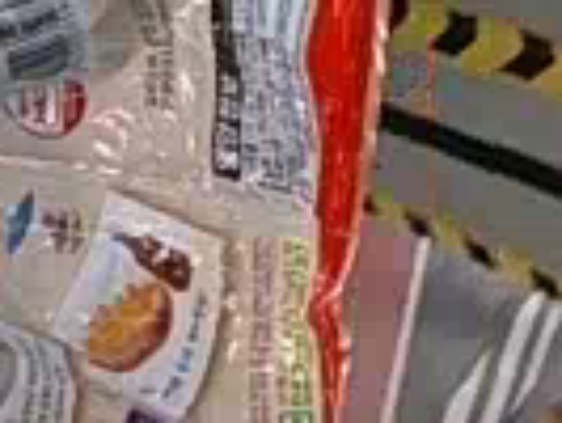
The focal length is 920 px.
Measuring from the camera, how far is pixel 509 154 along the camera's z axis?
1674 mm

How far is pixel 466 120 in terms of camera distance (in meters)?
2.657

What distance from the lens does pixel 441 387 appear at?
5.822 meters

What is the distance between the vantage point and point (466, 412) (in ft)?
22.184

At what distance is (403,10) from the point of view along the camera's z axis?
2.568 meters

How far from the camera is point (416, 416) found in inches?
223.31

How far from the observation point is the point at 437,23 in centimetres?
251.5

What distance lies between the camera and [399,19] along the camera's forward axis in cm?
256.7
